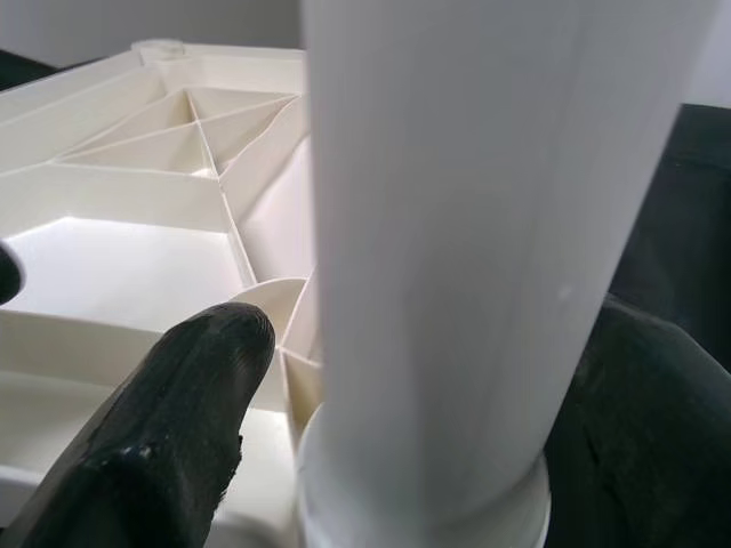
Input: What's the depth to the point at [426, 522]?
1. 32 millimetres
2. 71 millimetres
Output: 2. 71 millimetres
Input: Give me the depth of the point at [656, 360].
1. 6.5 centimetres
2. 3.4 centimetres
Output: 1. 6.5 centimetres
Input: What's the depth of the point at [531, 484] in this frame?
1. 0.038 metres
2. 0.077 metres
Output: 2. 0.077 metres
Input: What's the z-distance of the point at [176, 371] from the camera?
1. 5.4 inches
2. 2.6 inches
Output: 2. 2.6 inches
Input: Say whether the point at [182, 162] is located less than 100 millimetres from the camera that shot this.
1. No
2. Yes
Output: 1. No
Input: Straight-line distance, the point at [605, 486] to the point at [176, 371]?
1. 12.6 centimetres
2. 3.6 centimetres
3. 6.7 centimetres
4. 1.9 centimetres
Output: 3. 6.7 centimetres
